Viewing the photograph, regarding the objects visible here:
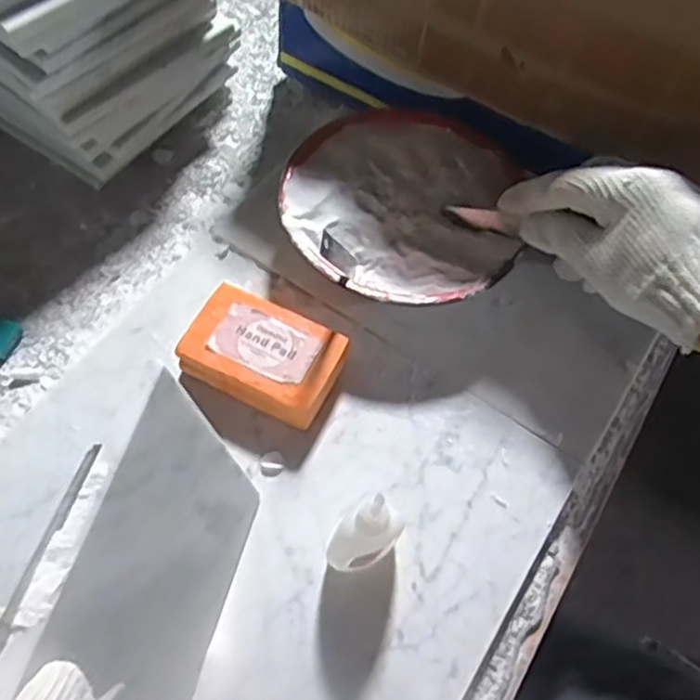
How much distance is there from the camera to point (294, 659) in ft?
1.247

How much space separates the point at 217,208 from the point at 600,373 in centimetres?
30.4

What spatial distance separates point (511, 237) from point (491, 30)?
0.133 meters

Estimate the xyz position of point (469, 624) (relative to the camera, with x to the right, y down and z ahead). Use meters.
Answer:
(0.066, 0.153, 0.395)

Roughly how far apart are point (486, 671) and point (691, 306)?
0.226 meters

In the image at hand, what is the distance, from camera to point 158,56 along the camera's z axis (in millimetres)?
504

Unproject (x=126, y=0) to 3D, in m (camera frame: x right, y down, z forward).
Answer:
(-0.143, -0.224, 0.455)

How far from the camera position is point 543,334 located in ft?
1.645

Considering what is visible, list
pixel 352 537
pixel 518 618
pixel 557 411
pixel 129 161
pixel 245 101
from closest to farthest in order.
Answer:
pixel 352 537
pixel 518 618
pixel 557 411
pixel 129 161
pixel 245 101

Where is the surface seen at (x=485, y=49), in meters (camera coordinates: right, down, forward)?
(0.089, -0.198, 0.468)

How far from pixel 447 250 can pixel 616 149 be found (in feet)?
0.442

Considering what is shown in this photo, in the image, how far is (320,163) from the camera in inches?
19.44

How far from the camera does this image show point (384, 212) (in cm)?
47.3

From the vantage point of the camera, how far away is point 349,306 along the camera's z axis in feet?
1.595

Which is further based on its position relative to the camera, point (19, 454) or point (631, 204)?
point (19, 454)

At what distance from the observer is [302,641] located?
0.385 m

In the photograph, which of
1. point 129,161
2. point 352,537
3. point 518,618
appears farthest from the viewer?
point 129,161

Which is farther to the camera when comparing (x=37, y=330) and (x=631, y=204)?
(x=37, y=330)

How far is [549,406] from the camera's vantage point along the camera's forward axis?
0.472 metres

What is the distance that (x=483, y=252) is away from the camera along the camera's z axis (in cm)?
46.8

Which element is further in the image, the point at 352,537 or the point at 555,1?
the point at 555,1

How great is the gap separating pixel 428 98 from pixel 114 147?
23.6 cm

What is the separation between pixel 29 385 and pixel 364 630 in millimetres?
262
